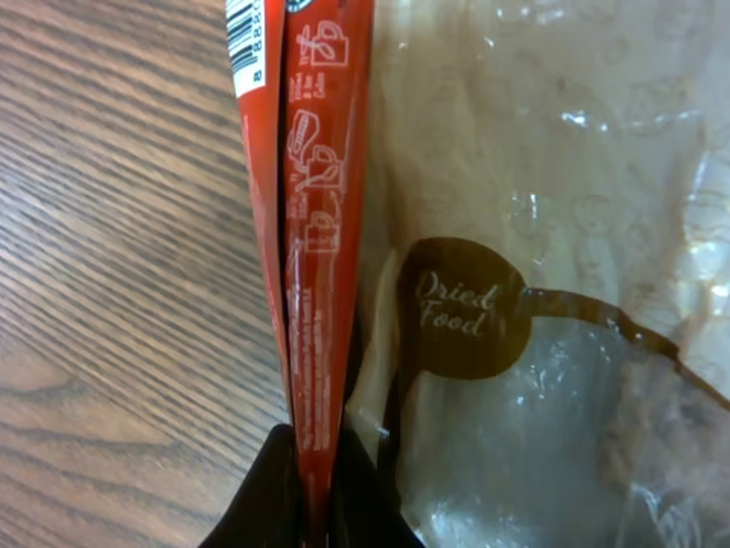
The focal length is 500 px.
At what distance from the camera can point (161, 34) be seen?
0.089 m

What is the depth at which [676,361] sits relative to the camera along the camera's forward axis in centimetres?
7.8

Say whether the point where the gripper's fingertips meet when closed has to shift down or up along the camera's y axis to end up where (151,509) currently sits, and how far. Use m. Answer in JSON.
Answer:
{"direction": "down", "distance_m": 0.027}

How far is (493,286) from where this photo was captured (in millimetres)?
83

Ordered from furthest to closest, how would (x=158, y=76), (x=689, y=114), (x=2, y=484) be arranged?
(x=2, y=484) > (x=158, y=76) > (x=689, y=114)

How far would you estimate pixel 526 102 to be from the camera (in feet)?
0.248

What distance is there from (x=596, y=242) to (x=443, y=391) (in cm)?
3.5

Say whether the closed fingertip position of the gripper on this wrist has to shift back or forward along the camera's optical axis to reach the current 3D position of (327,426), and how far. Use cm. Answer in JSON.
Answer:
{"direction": "back", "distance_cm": 2.3}

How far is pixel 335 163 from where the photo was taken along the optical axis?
6.7cm

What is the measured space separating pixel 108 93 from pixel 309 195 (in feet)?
0.194

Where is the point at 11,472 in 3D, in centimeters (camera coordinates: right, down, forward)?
(-10.6, 6.0, 13.8)

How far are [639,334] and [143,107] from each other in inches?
3.82

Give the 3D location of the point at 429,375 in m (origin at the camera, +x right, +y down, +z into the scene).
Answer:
(0.011, 0.018, 0.090)

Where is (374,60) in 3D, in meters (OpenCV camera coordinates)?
(0.001, -0.035, 0.080)

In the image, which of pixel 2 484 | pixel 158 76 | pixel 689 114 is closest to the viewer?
pixel 689 114

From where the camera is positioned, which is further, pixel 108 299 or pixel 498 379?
pixel 108 299

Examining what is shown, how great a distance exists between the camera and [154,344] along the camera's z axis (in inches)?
4.26

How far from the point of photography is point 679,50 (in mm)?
69

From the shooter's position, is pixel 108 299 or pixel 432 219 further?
pixel 108 299

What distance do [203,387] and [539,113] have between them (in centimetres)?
8.5

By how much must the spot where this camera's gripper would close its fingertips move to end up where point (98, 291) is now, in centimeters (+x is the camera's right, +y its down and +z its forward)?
(-5.3, -3.0, 1.5)

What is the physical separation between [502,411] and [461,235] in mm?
32

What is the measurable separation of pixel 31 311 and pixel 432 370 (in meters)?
0.101

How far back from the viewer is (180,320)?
0.342 feet

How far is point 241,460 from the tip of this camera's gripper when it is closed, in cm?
2.6

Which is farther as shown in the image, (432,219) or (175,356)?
(175,356)

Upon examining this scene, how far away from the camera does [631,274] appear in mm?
77
